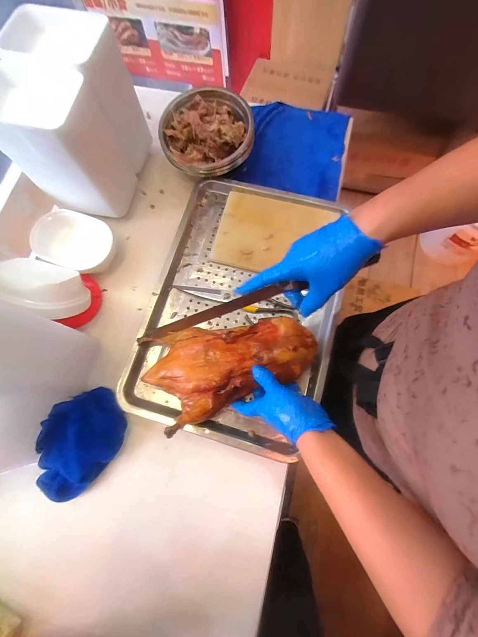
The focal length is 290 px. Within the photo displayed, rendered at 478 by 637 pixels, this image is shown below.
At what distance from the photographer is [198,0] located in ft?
3.67

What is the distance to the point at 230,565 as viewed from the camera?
464mm

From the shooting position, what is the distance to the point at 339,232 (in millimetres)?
309

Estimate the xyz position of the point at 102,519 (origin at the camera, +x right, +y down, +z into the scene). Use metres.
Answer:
(-0.226, 0.335, 0.478)

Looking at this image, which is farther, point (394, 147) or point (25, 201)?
point (394, 147)

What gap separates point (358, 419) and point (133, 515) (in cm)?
40.6

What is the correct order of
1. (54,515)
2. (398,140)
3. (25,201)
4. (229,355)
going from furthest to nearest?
(398,140) → (25,201) → (54,515) → (229,355)

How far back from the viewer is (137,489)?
1.621 feet

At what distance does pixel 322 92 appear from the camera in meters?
1.26

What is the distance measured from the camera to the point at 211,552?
0.47 metres

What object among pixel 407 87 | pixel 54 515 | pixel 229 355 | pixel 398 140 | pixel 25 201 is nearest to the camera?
pixel 229 355

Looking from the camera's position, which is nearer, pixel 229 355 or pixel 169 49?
pixel 229 355

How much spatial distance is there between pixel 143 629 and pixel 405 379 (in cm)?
54.2

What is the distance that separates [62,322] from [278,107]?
2.241 feet

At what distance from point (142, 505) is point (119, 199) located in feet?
1.89

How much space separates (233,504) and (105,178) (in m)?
0.63

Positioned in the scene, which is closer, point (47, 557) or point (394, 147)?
point (47, 557)

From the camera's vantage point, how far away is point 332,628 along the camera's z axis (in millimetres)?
1007

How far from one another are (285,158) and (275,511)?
71.1 centimetres

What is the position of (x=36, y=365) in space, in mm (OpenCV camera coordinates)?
(-292, 68, 414)

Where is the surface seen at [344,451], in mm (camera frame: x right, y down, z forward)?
(128, 163, 351)

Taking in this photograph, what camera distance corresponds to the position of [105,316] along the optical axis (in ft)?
1.90

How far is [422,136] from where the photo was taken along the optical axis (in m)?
1.24
